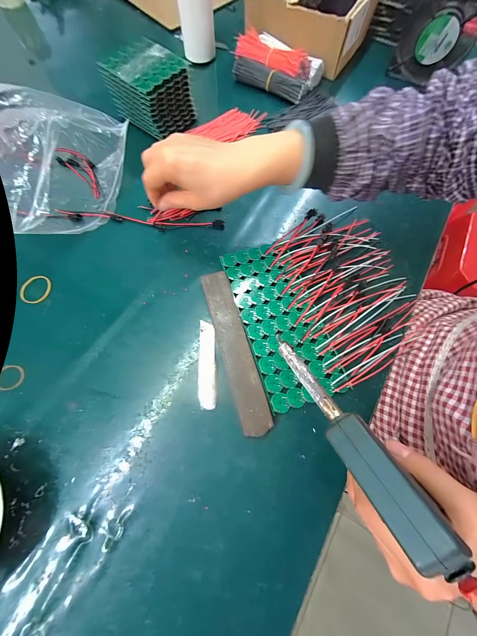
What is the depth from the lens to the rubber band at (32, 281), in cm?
30.9
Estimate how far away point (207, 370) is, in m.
0.28
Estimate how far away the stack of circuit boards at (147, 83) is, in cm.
39.1
